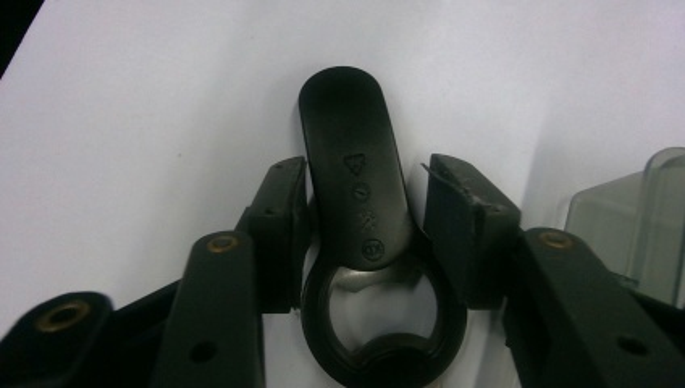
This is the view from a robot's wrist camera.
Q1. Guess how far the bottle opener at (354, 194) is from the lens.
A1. The distance from the camera to the bottle opener at (354, 194) comes out to 9.8 cm.

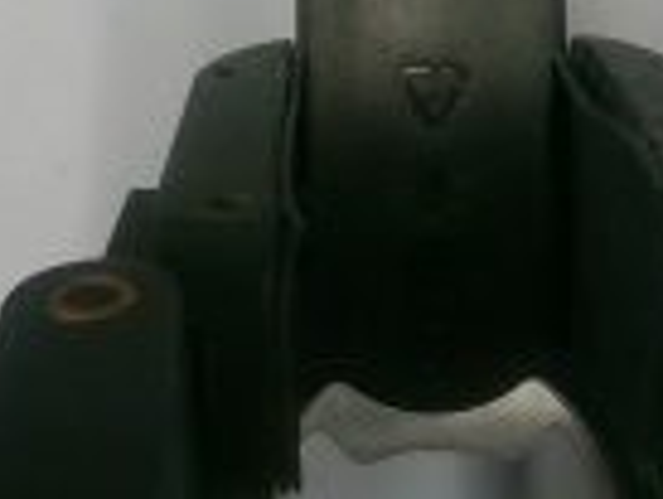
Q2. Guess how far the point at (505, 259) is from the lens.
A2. The distance from the camera to the point at (505, 259) comes out to 8.8 cm.

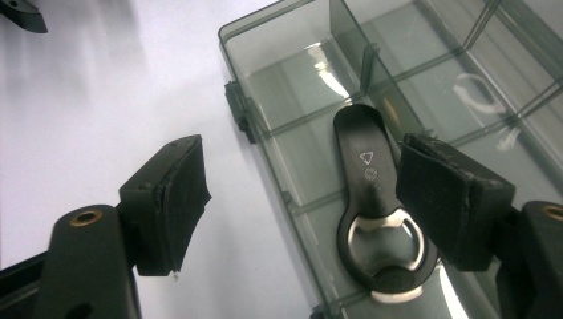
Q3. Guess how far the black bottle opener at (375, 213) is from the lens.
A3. The distance from the camera to the black bottle opener at (375, 213) comes out to 14.2 cm.

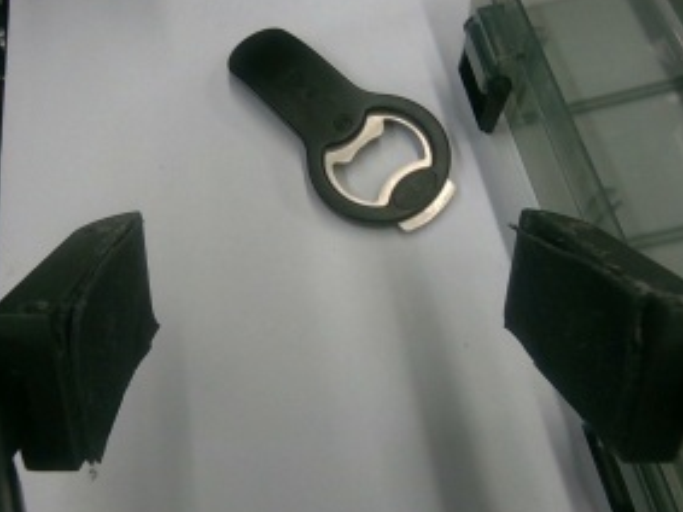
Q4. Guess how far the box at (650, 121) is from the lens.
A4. The distance from the camera to the box at (650, 121) comes out to 17.5 cm.

